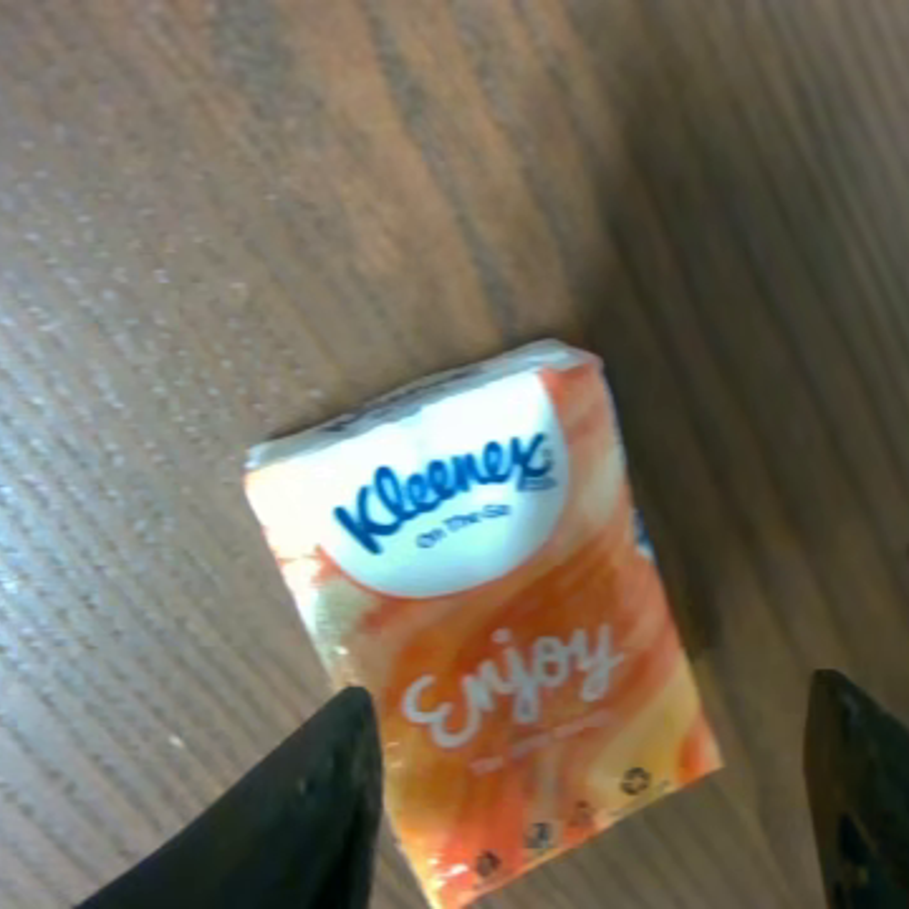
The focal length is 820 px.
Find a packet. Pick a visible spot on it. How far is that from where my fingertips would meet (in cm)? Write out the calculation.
Where the fingertips would meet: at (574, 751), depth ≈ 9.5 cm
Packet: at (445, 506), depth ≈ 10.9 cm
Forward = object depth - fingertip depth = 10.9 - 9.5 = 1.4 cm
Right of the fingertips ≈ -1.7 cm
Down from the fingertips ≈ -2.7 cm
Distance = √(forward² + right² + down²) = √(1.4² + (-1.7)² + (-2.7)²) = 3.5 cm
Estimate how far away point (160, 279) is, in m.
0.121
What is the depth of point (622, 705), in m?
0.124
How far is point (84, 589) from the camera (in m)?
0.121
